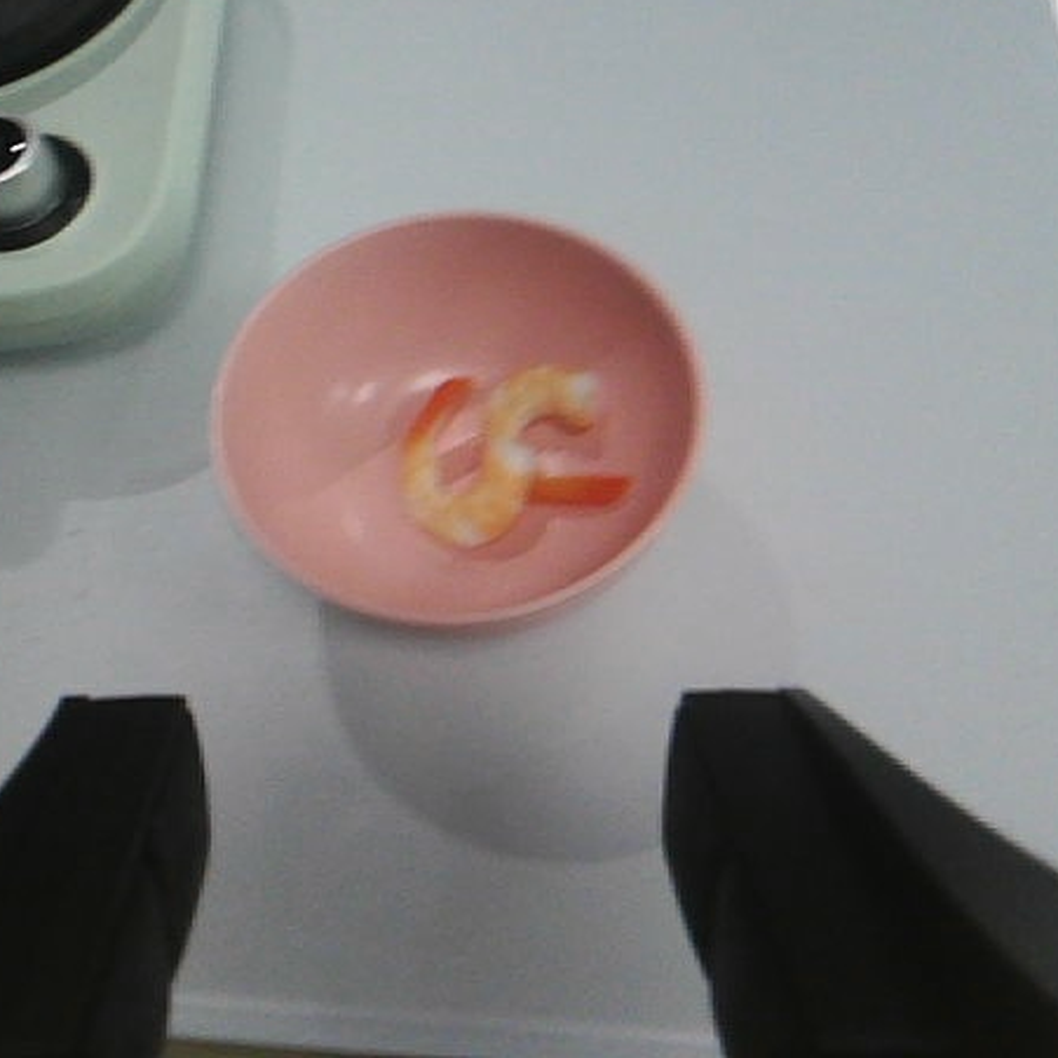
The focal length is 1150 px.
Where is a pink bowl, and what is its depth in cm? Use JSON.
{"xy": [423, 301], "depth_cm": 35.8}
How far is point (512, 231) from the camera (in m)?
0.343
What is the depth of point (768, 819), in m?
0.093
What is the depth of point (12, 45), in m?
0.392
